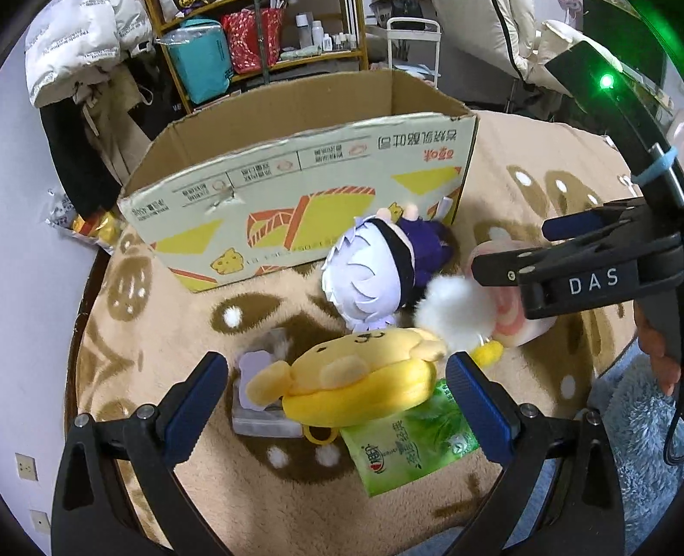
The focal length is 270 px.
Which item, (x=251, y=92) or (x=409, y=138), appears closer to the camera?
(x=409, y=138)

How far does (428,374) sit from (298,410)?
0.207 ft

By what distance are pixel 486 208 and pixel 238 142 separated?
270 mm

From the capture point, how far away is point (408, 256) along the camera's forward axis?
6.63 inches

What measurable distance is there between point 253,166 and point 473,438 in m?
0.20

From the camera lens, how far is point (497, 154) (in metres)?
0.30

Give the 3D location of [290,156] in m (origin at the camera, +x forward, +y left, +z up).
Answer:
(0.131, 0.028, 0.066)

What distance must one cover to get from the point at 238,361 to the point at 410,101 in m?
0.27

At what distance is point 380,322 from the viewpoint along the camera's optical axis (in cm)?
18.5

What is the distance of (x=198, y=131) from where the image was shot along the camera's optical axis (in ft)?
0.70

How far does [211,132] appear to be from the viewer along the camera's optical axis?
21.8 centimetres

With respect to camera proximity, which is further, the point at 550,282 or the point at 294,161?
the point at 294,161

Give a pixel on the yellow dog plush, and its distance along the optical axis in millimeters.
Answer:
(353, 380), 108 millimeters

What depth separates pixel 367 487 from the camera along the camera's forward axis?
116 millimetres

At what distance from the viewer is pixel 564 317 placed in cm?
17.6

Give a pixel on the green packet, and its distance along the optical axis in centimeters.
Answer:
[409,436], 12.7 centimeters

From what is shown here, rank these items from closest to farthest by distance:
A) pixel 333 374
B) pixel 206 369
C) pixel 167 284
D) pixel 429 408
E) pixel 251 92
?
pixel 206 369, pixel 333 374, pixel 429 408, pixel 251 92, pixel 167 284

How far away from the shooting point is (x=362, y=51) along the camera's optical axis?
700 mm

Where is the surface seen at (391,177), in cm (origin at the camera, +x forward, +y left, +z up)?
(16.2, -3.2, 6.5)
